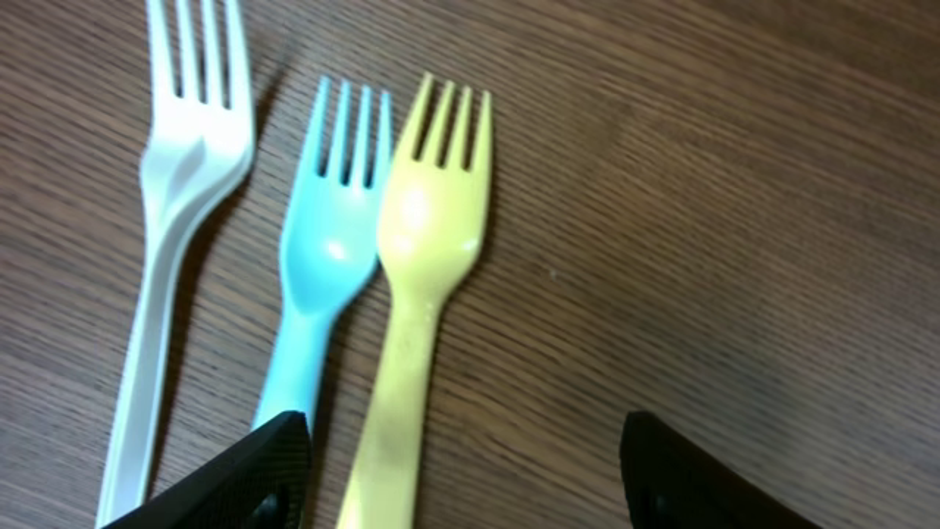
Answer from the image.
Operator: My hand camera: how far up or down to the blue fork at (328, 235) from my aim?
Robot: up: 2.6 centimetres
Operator: How far is the yellow fork at (432, 218) displaced sideways from the gripper fingers?
Robot: left: 0.8 centimetres
Operator: how much to move the arm left or right and up or down so it lines up with the white fork at (200, 144)
Robot: left: 6.9 centimetres; up: 4.6 centimetres
Operator: how far till the fingertips are even with the yellow fork at (432, 218)
Robot: 3.9 centimetres
Operator: Left or right: which way must the jaws travel to line up with the blue fork at (328, 235)?
Robot: left
Operator: Report the yellow fork at (432, 218)'s offset above or below the gripper's aim line in the gripper's own frame.
Robot: up: 3.2 centimetres
Operator: If we only count the gripper's forward direction, how far is the blue fork at (328, 235) from the fingertips?
Robot: 4.1 centimetres
